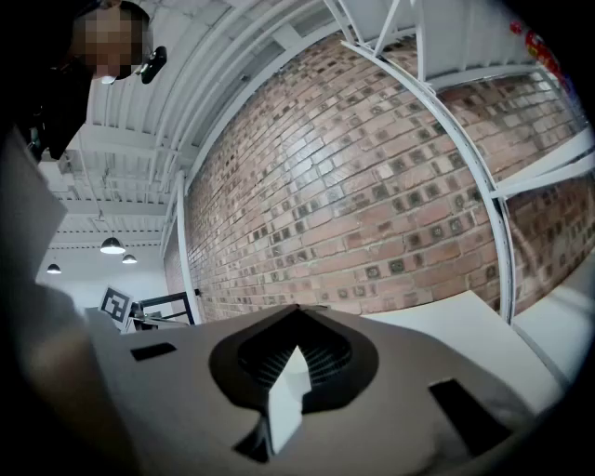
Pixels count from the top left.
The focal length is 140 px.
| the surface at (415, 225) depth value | 0.358 meters |
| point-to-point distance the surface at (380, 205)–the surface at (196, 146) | 2.621 meters |
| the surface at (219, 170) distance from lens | 1.063 meters |
